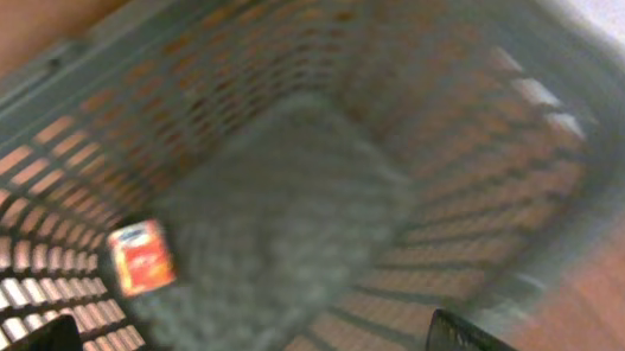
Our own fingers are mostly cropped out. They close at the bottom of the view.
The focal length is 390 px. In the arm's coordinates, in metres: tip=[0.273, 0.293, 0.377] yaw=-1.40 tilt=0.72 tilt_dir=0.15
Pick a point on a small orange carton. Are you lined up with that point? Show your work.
Small orange carton: at (135, 242)
Where the gripper would land if lowered vertically: (250, 310)
Gap right in the picture ~ -0.128 m
Gap up in the picture ~ 0.073 m
Picture right, in the arm's axes = (cos(yaw), sin(yaw)) = (cos(-1.40), sin(-1.40)) = (0.170, -0.985)
Picture up, in the arm's axes = (-sin(yaw), cos(yaw)) = (0.985, 0.170)
Move = gap right * picture right + gap up * picture up = -0.128 * (0.170, -0.985) + 0.073 * (0.985, 0.170) = (0.050, 0.138) m
Goal = tip + move = (0.273, 0.293) + (0.050, 0.138) = (0.323, 0.431) m
Distance to move = sqrt(0.050**2 + 0.138**2) = 0.147 m
Lined up (within 0.02 m)? 0.147 >= 0.02, so no
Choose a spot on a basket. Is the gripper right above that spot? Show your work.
Basket: at (363, 135)
Where the gripper would land if lowered vertically: (250, 310)
Gap right in the picture ~ 0.139 m
Gap up in the picture ~ 0.209 m
Picture right, in the arm's axes = (cos(yaw), sin(yaw)) = (cos(-1.40), sin(-1.40)) = (0.170, -0.985)
Picture up, in the arm's axes = (-sin(yaw), cos(yaw)) = (0.985, 0.170)
Move = gap right * picture right + gap up * picture up = 0.139 * (0.170, -0.985) + 0.209 * (0.985, 0.170) = (0.229, -0.101) m
Goal = tip + move = (0.273, 0.293) + (0.229, -0.101) = (0.502, 0.192) m
Distance to move = sqrt(0.229**2 + (-0.101)**2) = 0.250 m
Lined up (within 0.02 m)? 0.250 >= 0.02, so no
